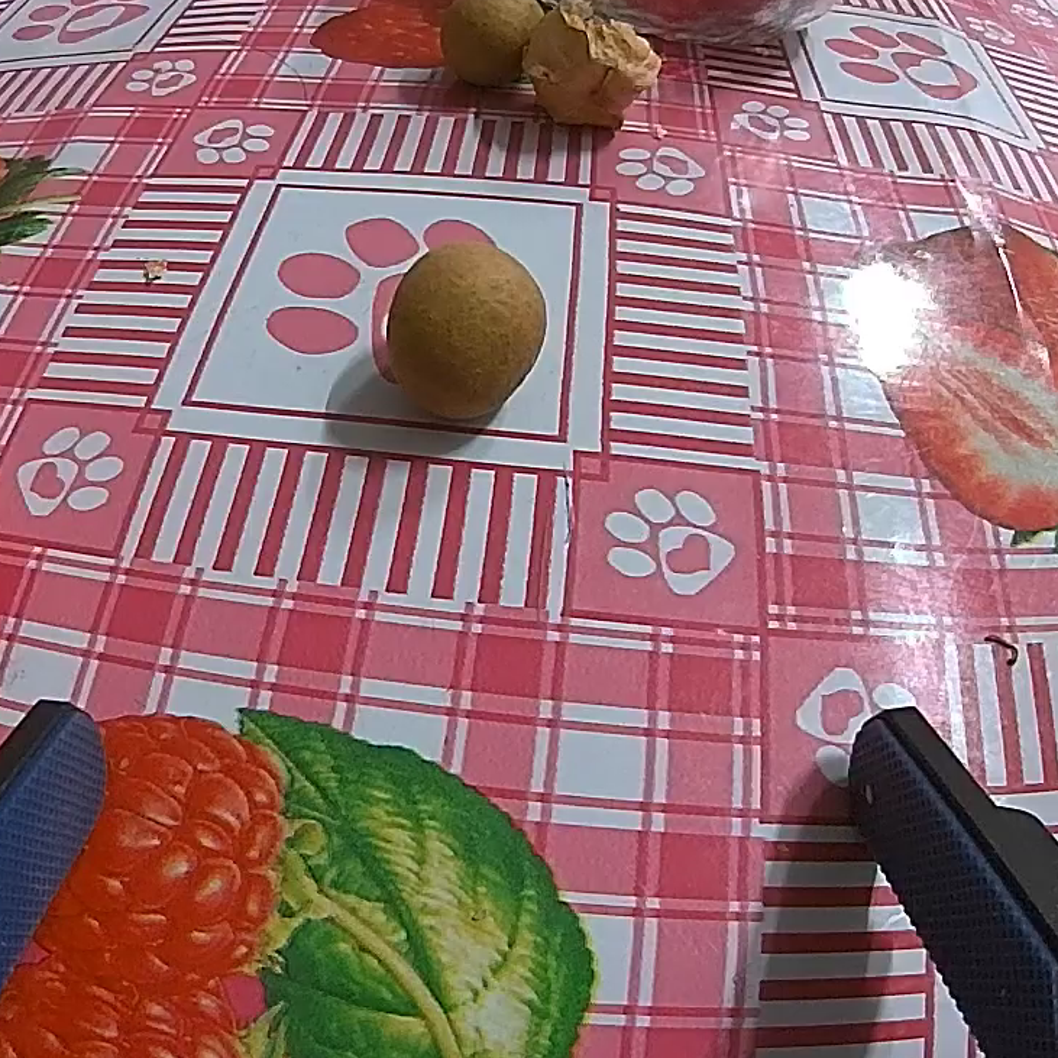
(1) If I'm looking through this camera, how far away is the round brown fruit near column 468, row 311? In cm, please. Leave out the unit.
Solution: 13
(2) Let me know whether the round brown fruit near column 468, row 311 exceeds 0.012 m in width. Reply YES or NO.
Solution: YES
